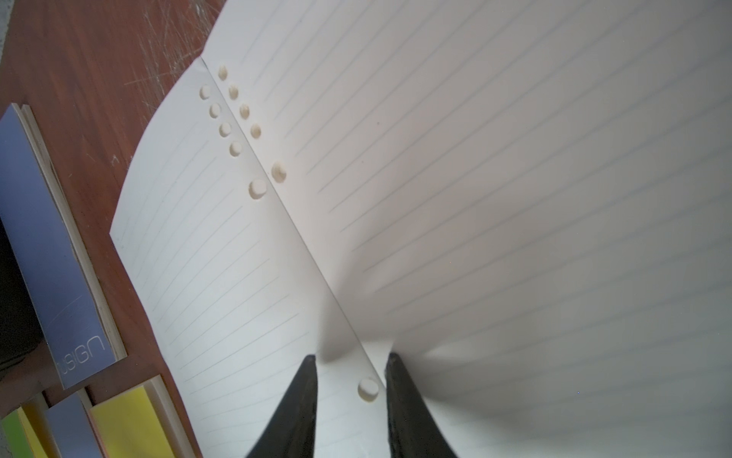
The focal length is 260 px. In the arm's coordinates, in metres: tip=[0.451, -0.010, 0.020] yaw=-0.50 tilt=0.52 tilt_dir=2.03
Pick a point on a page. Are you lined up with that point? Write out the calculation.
Page: at (514, 197)
Going straight down, the gripper lands at: (365, 362)
Gap right in the picture ~ 0.045 m
Gap up in the picture ~ 0.062 m
Picture right, in the arm's axes = (cos(yaw), sin(yaw)) = (cos(-0.50), sin(-0.50)) = (0.878, -0.479)
Picture up, in the arm's axes = (-sin(yaw), cos(yaw)) = (0.479, 0.878)
Move = gap right * picture right + gap up * picture up = 0.045 * (0.878, -0.479) + 0.062 * (0.479, 0.878) = (0.069, 0.033) m
Target = tip + move = (0.451, -0.010) + (0.069, 0.033) = (0.520, 0.023) m
Length of the move = sqrt(0.069**2 + 0.033**2) = 0.076 m
Lined up (within 0.02 m)? 0.076 >= 0.02, so no
